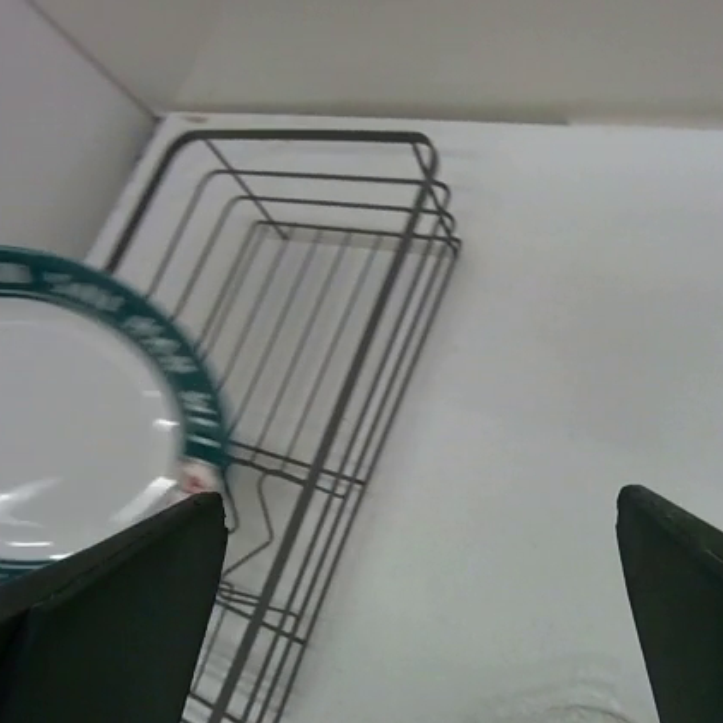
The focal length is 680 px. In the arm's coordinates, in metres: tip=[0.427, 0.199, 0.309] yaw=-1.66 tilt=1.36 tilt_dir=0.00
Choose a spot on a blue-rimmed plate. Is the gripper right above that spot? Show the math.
Blue-rimmed plate: at (57, 412)
Spot straight below the gripper: (624, 654)
Offset right in the picture ≈ -0.243 m
Offset up in the picture ≈ 0.110 m
Picture right, in the arm's axes = (cos(yaw), sin(yaw)) = (cos(-1.66), sin(-1.66)) = (-0.089, -0.996)
Picture up, in the arm's axes = (-sin(yaw), cos(yaw)) = (0.996, -0.089)
Move = offset right · picture right + offset up · picture up = -0.243 · (-0.089, -0.996) + 0.110 · (0.996, -0.089) = (0.131, 0.232) m
New position = tip + move = (0.427, 0.199) + (0.131, 0.232) = (0.558, 0.431) m
Distance to move = √(0.131² + 0.232²) = 0.266 m
Lined up (within 0.02 m)? 0.266 ≥ 0.02, so no
